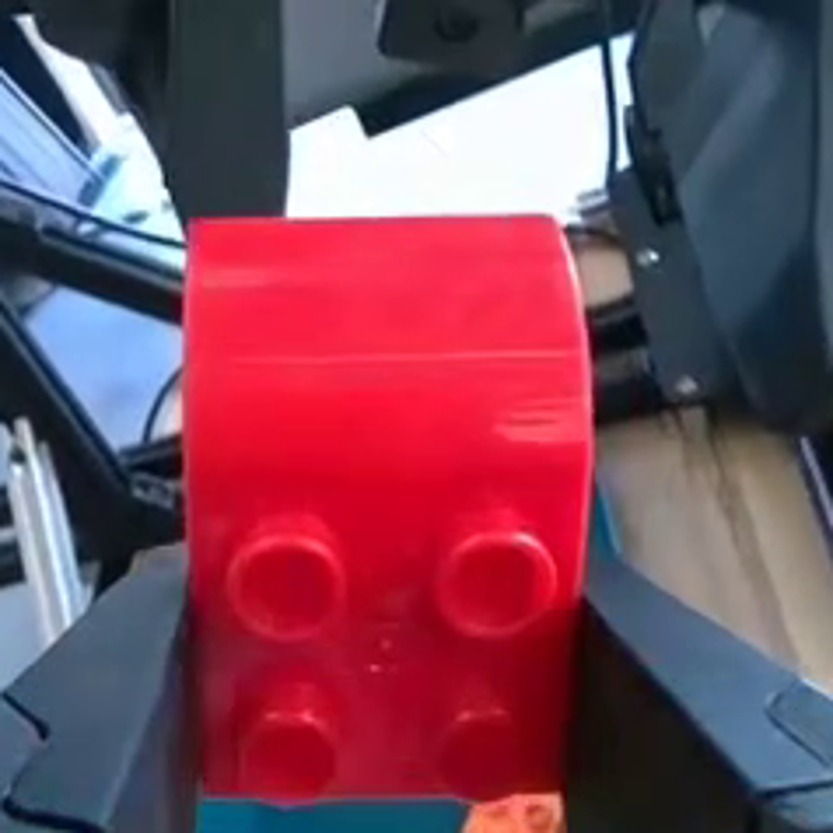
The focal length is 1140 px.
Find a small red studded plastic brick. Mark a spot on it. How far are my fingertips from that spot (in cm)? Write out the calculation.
Where the fingertips would meet: pixel (362, 592), depth ~ 10.9 cm
Small red studded plastic brick: pixel (390, 435), depth ~ 8.7 cm
Ahead = object depth - fingertip depth = 8.7 - 10.9 = -2.2 cm
Right of the fingertips ~ 0.0 cm
Down from the fingertips ~ -1.6 cm
Straight-line distance = sqrt(ahead**2 + right**2 + down**2) = sqrt((-2.2)**2 + 0.0**2 + (-1.6)**2) = 2.7 cm
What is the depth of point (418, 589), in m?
0.090
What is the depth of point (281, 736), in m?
0.092
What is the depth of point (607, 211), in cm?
65.3
